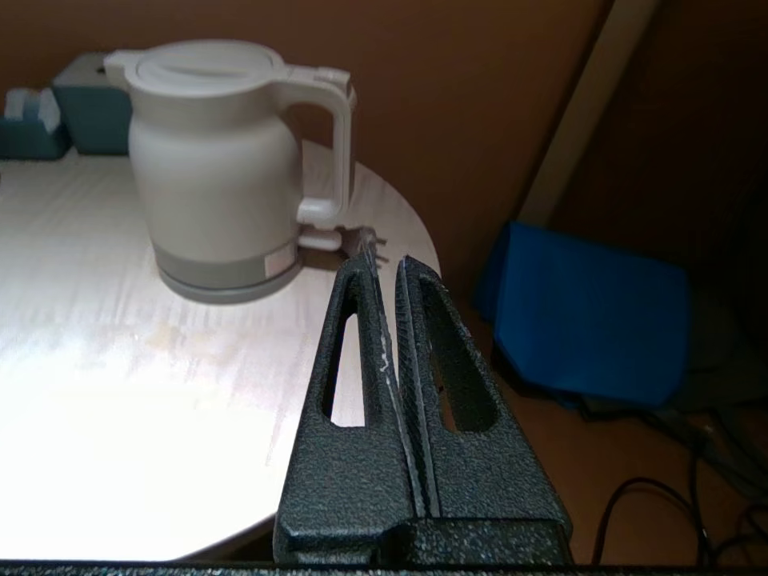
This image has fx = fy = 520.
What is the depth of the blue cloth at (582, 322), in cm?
75.9
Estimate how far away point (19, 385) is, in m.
0.356
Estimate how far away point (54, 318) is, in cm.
39.7
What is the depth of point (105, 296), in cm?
41.4
